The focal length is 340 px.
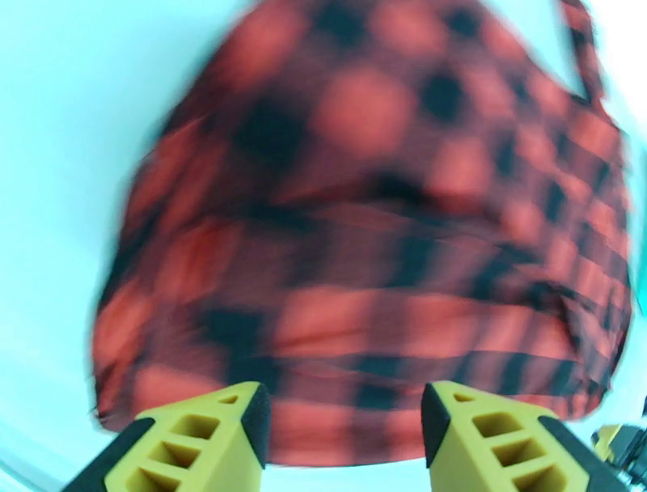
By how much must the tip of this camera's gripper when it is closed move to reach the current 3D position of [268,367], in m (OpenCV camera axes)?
(-0.038, 0.019, 0.078)

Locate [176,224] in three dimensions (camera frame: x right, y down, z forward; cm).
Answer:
(-7.4, -0.7, 14.6)

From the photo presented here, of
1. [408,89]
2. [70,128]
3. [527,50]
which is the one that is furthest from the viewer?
[527,50]

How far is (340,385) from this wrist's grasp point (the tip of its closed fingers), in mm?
103

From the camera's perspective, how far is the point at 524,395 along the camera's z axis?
250 mm

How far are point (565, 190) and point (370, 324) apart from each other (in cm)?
25.4

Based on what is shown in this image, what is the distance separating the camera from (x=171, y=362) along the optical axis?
0.15 metres

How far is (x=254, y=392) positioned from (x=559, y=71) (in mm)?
417

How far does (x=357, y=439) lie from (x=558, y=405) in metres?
0.25

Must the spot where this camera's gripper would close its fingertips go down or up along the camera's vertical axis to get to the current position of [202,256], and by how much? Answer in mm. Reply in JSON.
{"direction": "up", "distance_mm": 40}

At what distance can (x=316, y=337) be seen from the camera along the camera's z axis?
0.18 m

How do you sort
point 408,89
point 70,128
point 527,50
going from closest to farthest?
point 70,128
point 408,89
point 527,50

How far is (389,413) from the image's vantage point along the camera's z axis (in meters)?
0.20

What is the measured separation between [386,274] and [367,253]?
0.057 feet

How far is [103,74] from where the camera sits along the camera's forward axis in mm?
123

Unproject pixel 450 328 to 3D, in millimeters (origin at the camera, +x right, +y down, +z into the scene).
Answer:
(78, 59, 214)

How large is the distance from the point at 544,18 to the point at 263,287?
0.44 metres

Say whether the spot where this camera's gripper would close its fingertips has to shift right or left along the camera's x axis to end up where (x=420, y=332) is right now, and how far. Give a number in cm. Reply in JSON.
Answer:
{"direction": "right", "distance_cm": 5.1}

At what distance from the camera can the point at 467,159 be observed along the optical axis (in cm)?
21.3

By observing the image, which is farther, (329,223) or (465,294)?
(465,294)

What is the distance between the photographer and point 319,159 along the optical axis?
0.17 meters

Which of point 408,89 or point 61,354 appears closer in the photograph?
point 61,354

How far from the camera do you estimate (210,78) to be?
0.485 feet

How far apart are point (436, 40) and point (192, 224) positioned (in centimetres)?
20.3

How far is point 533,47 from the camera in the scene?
0.861ft

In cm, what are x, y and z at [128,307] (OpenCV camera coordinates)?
(-9.9, 3.3, 13.8)

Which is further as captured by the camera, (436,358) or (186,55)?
(436,358)
